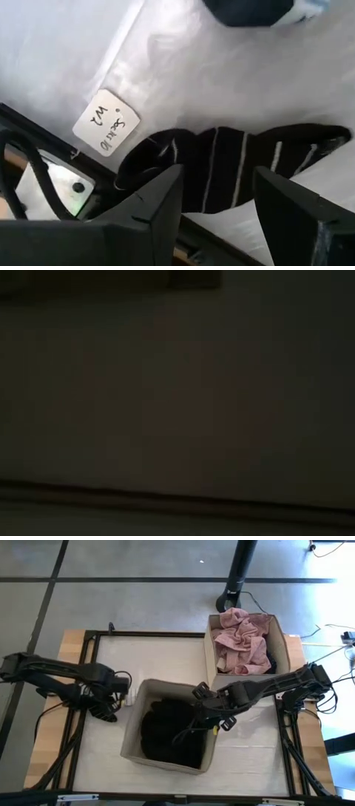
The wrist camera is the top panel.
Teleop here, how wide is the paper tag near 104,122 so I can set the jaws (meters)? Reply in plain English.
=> The width across the paper tag near 104,122 works out to 0.035 m.
